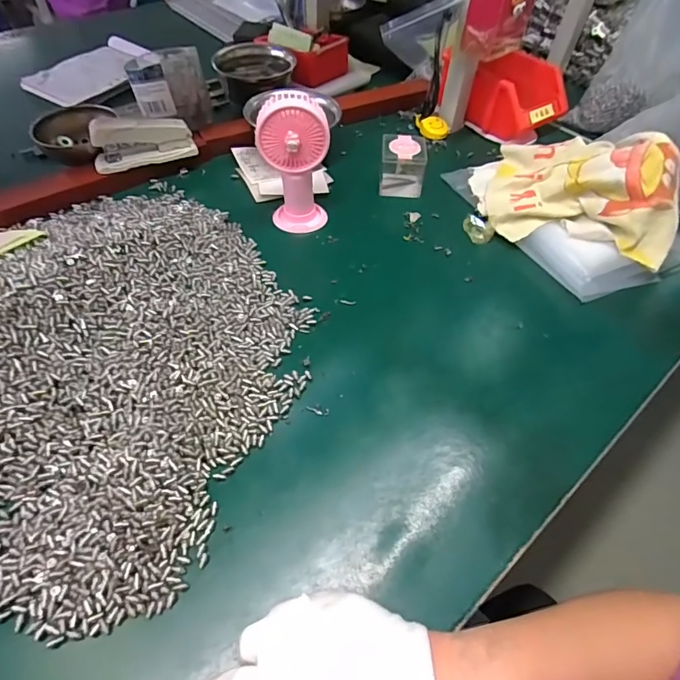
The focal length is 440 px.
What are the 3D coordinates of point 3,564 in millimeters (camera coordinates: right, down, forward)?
(-229, 153, 299)

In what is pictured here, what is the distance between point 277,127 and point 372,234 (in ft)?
0.53

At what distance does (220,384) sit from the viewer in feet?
1.27

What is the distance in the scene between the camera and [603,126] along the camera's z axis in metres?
0.68

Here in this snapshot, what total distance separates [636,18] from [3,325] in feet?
2.90

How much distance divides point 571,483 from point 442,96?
586 millimetres

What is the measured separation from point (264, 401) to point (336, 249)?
215 millimetres

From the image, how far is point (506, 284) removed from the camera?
19.13 inches

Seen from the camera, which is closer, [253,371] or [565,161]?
[253,371]

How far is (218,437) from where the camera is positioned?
360 mm

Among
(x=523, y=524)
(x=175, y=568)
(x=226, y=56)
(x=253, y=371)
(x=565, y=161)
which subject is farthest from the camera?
(x=226, y=56)

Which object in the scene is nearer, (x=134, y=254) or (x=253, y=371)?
(x=253, y=371)

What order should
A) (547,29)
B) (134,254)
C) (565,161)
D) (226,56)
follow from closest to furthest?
(134,254) < (565,161) < (226,56) < (547,29)

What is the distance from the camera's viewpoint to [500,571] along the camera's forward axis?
315 millimetres

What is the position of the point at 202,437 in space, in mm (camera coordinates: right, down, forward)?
(-111, 79, 355)

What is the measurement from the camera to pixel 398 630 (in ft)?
0.81

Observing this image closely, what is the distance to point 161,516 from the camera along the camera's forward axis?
1.035ft

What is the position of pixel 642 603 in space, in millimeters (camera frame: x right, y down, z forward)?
(201, 175, 291)

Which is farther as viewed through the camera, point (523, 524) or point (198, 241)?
point (198, 241)

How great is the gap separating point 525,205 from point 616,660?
433mm

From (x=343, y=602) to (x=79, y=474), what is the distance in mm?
218

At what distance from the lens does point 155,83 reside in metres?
0.57

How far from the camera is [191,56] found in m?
0.62
